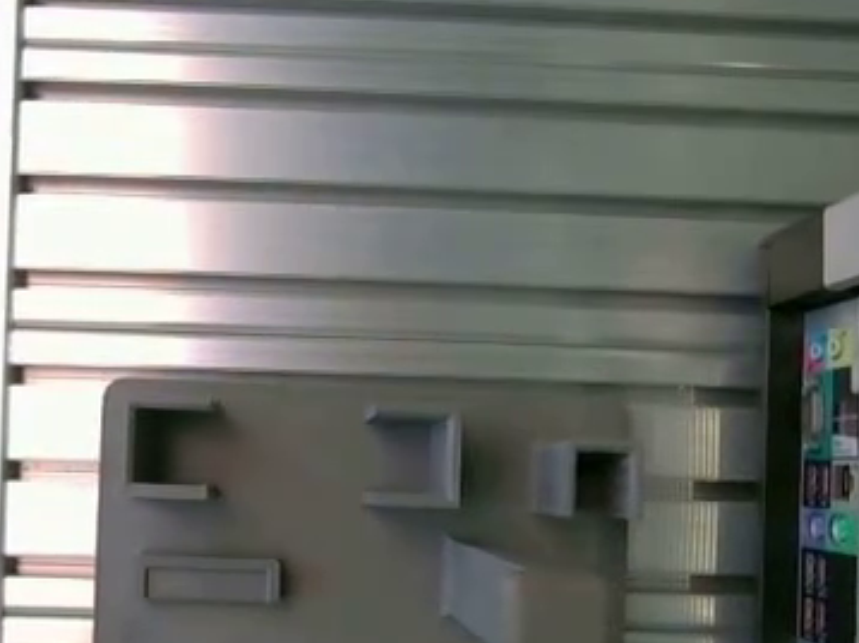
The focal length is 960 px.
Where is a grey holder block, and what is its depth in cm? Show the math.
Pixel: (577, 478)
Opposite edges: (533, 478), (638, 482)
Span in pixels = √((638 - 533)² + (482 - 478)²) = 105 px
True span ≈ 4.1 cm
Distance from the camera = focal length × true span / span in pixels = 960 × 4.1 / 105 = 37.5 cm
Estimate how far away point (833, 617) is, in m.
0.36
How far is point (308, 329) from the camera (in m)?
0.40
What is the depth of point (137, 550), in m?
0.39
